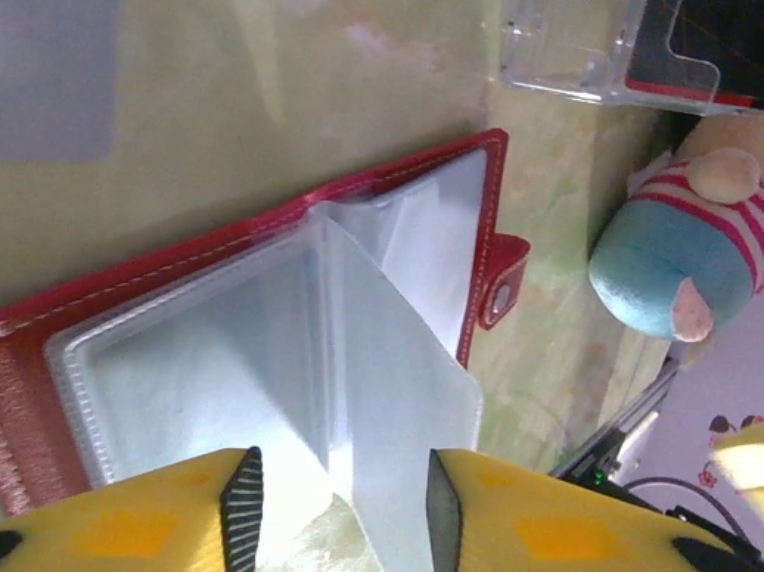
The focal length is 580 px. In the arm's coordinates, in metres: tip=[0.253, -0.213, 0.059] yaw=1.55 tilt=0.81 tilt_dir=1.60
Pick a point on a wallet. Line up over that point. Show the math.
Wallet: at (24, 414)
Where the gripper would land: (209, 343)
Offset right in the image ≈ -0.035 m
Offset up in the image ≈ -0.001 m
Image right, in the arm's axes = (cos(yaw), sin(yaw)) = (cos(1.55), sin(1.55)) = (0.021, 1.000)
Image up, in the arm's axes = (-sin(yaw), cos(yaw)) = (-1.000, 0.021)
Move = offset right × image right + offset up × image up = -0.035 × (0.021, 1.000) + (-0.001) × (-1.000, 0.021) = (0.000, -0.035) m
New position = tip + move = (0.253, -0.213) + (0.000, -0.035) = (0.253, -0.248) m
Length of the move = √(0.000² + (-0.035)²) = 0.035 m
Already lined up (within 0.02 m)? 0.035 ≥ 0.02, so no
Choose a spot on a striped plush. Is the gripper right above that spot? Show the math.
Striped plush: at (685, 260)
Where the gripper would land: (209, 343)
Offset right in the image ≈ 0.221 m
Offset up in the image ≈ -0.048 m (as if seen from straight overhead; perspective puts the point's pixel above the landing spot)
Image right, in the arm's axes = (cos(yaw), sin(yaw)) = (cos(1.55), sin(1.55)) = (0.021, 1.000)
Image up, in the arm's axes = (-sin(yaw), cos(yaw)) = (-1.000, 0.021)
Move = offset right × image right + offset up × image up = 0.221 × (0.021, 1.000) + (-0.048) × (-1.000, 0.021) = (0.053, 0.220) m
New position = tip + move = (0.253, -0.213) + (0.053, 0.220) = (0.306, 0.007) m
Length of the move = √(0.053² + 0.220²) = 0.226 m
Lined up (within 0.02 m)? 0.226 ≥ 0.02, so no
